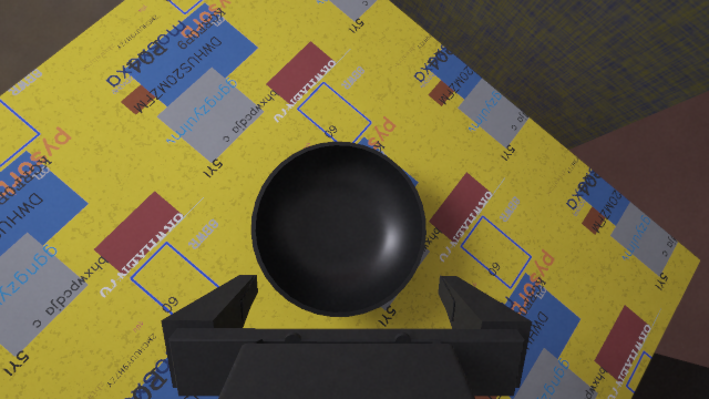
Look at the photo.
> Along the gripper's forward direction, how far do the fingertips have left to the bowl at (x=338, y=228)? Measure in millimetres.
99 millimetres from the fingertips.
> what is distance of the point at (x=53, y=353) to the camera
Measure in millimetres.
Close to 215 millimetres.
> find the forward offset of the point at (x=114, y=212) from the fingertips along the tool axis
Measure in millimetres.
About 89 millimetres along the axis.
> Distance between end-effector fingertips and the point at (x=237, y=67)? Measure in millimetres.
About 209 millimetres from the point at (x=237, y=67).
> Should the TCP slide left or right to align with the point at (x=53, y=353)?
The answer is left.
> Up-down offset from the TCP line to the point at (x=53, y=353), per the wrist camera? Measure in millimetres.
Looks like 76 millimetres down.
